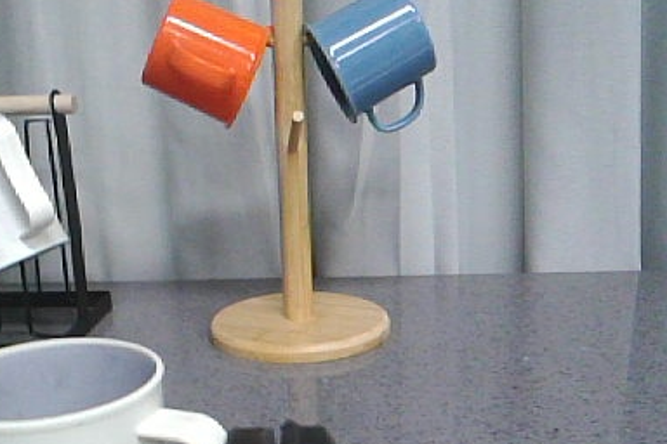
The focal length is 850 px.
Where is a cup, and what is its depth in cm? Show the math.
Pixel: (374, 47)
Edge pixels: (331, 89), (430, 38)
Apparent span = √((430 − 331)² + (89 − 38)²) = 111 px
Real span ≈ 7.2 cm
Depth = focal length × real span ÷ apparent span = 850 × 7.2 ÷ 111 = 55.1 cm
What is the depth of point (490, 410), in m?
0.490
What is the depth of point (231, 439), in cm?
10.6
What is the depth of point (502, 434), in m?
0.460
